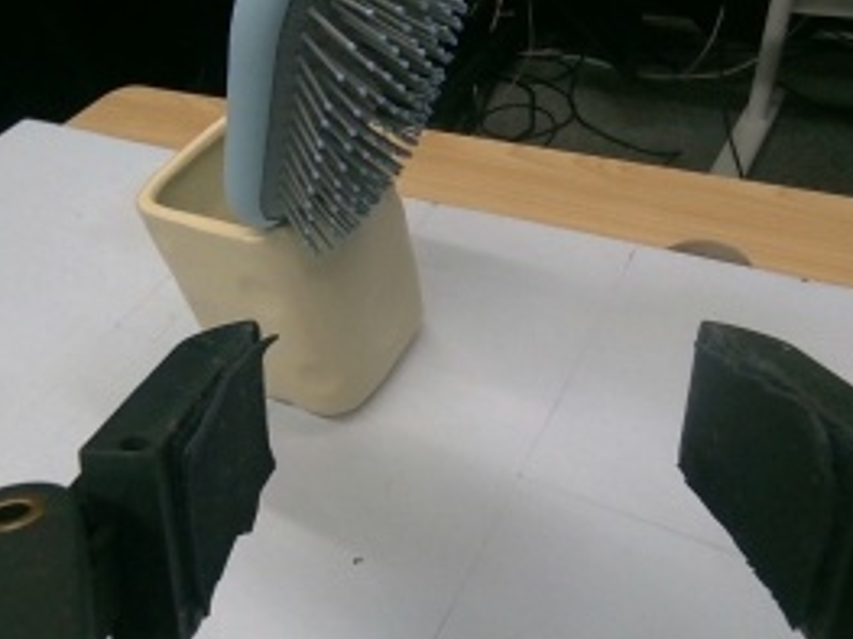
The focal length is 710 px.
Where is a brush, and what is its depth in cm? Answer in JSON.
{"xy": [342, 27], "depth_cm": 17.2}
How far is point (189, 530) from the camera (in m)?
0.074
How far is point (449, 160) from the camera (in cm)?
47.8
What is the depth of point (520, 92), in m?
1.760
